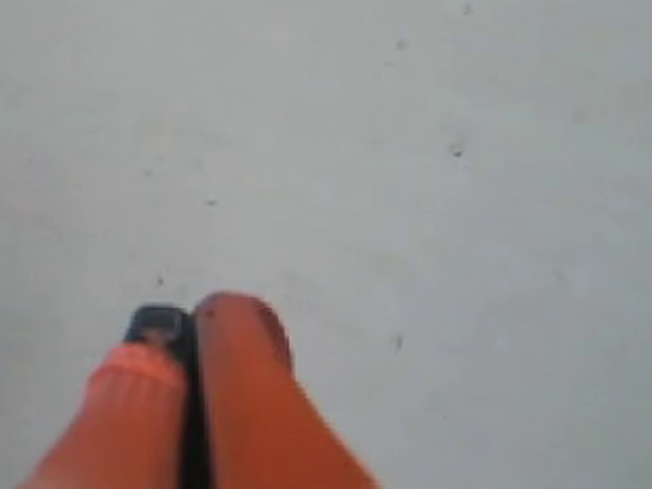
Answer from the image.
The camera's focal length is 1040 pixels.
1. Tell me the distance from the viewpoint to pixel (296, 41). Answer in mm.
approx. 338 mm
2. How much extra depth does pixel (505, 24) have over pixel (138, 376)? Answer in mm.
approx. 255 mm
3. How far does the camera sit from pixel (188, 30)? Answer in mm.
approx. 331 mm
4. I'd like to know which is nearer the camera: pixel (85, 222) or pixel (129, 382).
pixel (129, 382)
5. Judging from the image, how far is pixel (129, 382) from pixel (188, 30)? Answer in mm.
approx. 250 mm
